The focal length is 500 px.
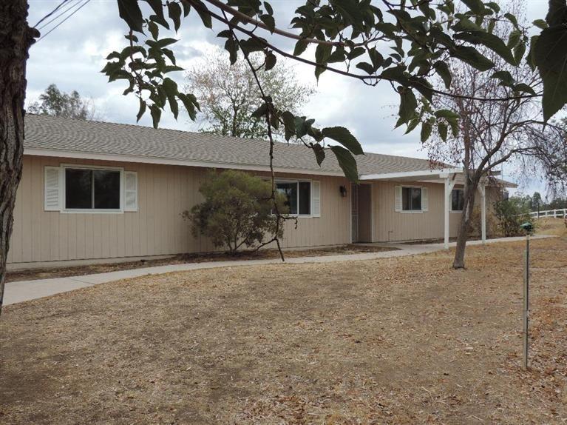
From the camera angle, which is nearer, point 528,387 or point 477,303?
point 528,387

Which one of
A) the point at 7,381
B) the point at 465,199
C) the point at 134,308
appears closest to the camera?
the point at 7,381

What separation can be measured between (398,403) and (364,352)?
1128 millimetres

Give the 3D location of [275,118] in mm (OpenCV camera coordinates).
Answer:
(-27, -315, 1703)

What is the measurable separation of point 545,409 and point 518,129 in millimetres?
7799

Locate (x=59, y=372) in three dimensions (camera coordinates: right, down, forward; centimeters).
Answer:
(-190, 136, 428)

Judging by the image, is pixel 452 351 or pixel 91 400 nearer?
pixel 91 400

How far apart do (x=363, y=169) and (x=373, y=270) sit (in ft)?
26.4

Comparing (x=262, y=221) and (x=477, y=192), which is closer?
(x=262, y=221)

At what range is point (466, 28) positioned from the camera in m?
1.40

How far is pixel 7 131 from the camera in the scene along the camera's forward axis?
1.26m

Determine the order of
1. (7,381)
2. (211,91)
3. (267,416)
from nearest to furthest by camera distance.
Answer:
1. (267,416)
2. (7,381)
3. (211,91)

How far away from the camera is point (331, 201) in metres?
16.2

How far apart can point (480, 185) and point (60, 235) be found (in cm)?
1180

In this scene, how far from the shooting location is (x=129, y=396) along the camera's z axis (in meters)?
3.77

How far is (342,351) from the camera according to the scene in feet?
15.7

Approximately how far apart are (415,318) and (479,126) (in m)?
5.62

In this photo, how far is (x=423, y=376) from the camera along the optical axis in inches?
163

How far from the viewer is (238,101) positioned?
2973 cm

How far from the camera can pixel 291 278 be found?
29.6 ft

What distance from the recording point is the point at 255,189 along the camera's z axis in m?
12.4

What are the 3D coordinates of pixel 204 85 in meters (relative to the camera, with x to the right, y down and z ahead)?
(-4.69, -7.51, 29.92)

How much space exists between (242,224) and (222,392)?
8.76 m
